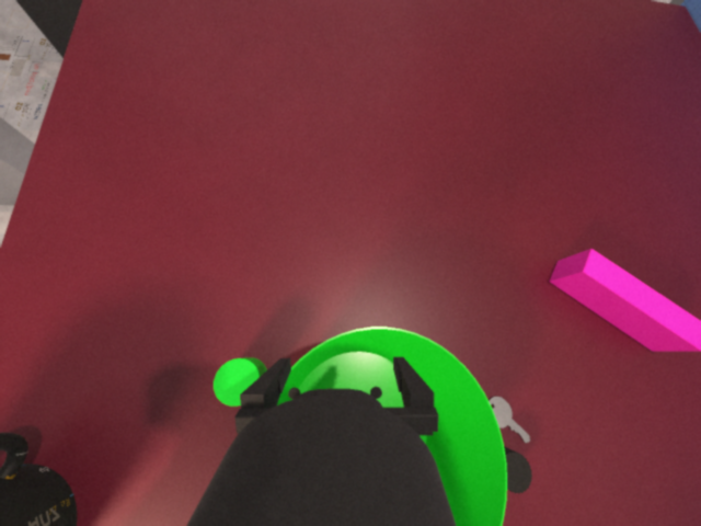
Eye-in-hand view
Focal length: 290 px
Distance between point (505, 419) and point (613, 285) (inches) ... 7.0
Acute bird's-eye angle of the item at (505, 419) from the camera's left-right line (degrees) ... 43
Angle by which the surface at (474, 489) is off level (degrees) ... 84
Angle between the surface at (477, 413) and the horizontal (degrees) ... 86
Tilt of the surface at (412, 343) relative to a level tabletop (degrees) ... 85
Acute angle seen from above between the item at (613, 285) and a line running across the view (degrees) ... 34
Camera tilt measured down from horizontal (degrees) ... 70
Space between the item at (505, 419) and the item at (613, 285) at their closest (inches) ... 5.9
